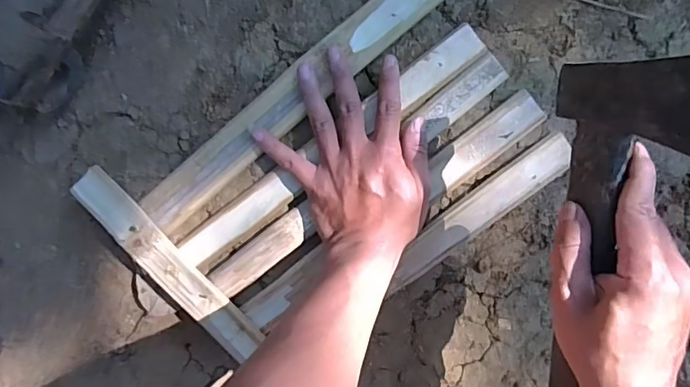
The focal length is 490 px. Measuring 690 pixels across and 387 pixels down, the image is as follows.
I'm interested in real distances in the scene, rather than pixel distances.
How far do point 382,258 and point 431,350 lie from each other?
148 millimetres

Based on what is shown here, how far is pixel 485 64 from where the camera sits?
420mm

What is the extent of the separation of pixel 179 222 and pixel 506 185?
297mm

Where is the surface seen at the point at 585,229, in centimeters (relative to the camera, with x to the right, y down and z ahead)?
(15.5, 2.3, 31.4)

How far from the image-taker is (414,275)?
0.457m

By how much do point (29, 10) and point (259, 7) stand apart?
17.4 cm

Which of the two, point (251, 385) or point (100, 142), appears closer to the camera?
point (251, 385)

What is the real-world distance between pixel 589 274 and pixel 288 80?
10.83 inches

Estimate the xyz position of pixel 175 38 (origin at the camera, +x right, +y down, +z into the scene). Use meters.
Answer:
(-0.152, -0.140, 0.437)

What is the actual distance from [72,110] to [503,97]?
0.387m

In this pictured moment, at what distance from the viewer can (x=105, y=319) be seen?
482mm

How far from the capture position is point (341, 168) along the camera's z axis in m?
0.408

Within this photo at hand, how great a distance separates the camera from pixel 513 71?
43.5 centimetres

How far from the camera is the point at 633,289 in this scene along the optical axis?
27.8 cm

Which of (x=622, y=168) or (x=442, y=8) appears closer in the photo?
(x=622, y=168)

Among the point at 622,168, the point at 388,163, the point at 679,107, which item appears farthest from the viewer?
the point at 388,163

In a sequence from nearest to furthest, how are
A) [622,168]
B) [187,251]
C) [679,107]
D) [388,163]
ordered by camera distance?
[679,107] → [622,168] → [388,163] → [187,251]

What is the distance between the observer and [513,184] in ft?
1.459

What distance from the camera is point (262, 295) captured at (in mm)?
463

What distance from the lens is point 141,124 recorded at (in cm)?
44.4

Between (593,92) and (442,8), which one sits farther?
(442,8)

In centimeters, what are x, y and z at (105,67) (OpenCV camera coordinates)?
(-21.3, -11.3, 43.8)

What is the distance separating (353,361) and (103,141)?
29.9 cm
